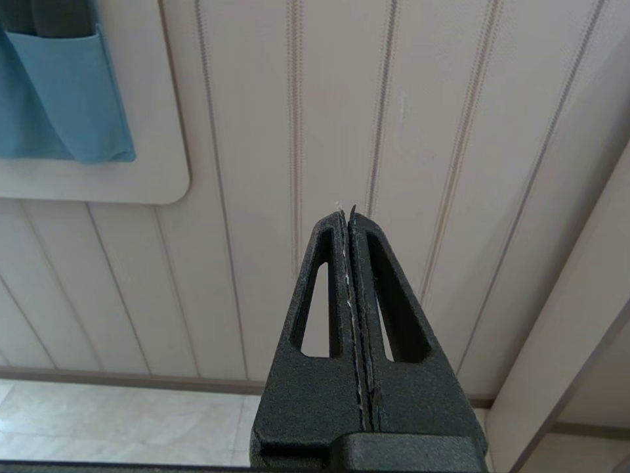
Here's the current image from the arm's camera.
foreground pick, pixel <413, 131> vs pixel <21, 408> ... pixel <413, 131>
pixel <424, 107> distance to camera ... 62.0 centimetres
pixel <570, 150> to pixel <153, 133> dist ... 63.2 centimetres
